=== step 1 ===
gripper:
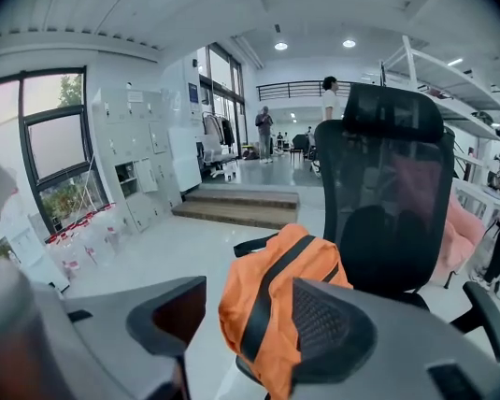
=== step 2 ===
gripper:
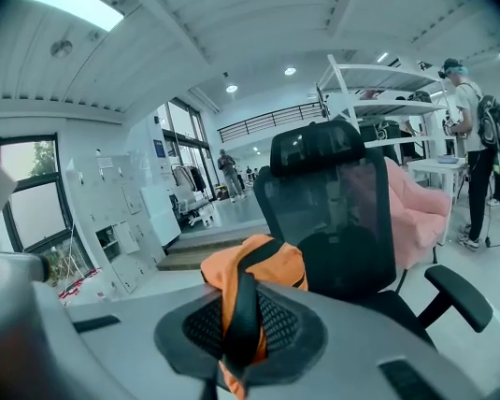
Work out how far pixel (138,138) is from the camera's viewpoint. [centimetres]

241

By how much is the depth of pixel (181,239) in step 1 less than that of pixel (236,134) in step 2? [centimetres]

484

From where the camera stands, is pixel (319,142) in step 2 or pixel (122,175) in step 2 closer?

pixel (319,142) in step 2

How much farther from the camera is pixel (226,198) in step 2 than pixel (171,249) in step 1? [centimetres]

418

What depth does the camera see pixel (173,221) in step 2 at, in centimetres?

236

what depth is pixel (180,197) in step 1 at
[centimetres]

218

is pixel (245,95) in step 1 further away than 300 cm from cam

yes

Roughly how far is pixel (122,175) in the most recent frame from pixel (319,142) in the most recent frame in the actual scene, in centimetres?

234

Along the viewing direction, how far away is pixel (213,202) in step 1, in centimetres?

207

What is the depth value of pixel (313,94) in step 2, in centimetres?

552

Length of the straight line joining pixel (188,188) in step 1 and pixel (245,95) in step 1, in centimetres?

543

